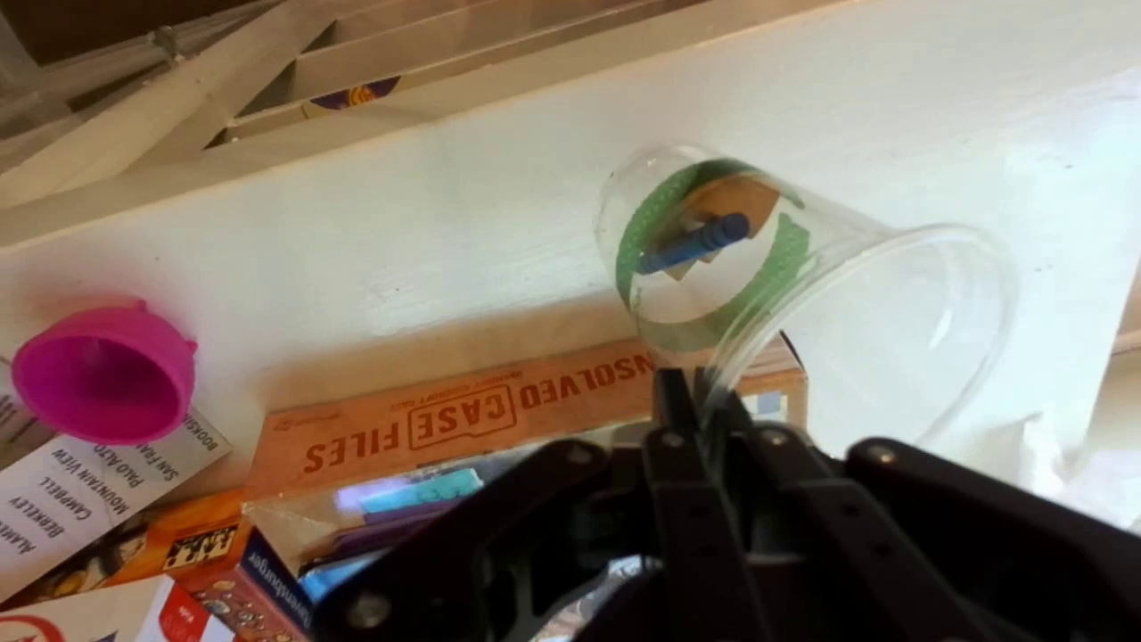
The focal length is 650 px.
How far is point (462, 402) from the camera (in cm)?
29.9
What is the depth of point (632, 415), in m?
0.278
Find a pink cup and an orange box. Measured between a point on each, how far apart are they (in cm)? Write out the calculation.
Pink cup: pixel (104, 374), depth ≈ 27.8 cm
Orange box: pixel (482, 392), depth ≈ 30.2 cm
Difference across the image ≈ 15.7 cm
Depth difference = 30.2 − 27.8 = 2.4 cm
Distance = √(difference across the image² + depth difference²) = √(15.7² + 2.4²) = 15.9 cm
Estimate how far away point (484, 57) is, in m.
0.598
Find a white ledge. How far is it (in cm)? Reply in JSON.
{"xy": [392, 232], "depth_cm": 26.9}
